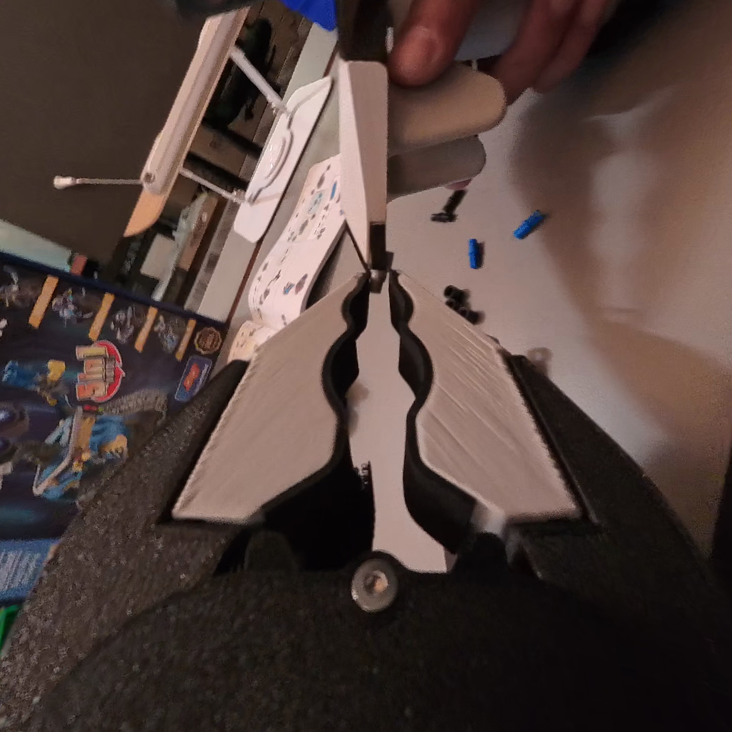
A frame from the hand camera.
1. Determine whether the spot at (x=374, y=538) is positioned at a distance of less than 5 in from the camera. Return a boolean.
False
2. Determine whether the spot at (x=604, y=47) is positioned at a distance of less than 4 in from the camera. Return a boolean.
False
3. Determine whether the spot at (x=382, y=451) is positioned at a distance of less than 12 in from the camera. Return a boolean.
True
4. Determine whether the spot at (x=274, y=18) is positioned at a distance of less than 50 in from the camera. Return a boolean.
False
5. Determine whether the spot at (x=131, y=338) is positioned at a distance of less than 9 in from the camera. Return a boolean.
False
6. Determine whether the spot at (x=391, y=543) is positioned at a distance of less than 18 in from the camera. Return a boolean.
True
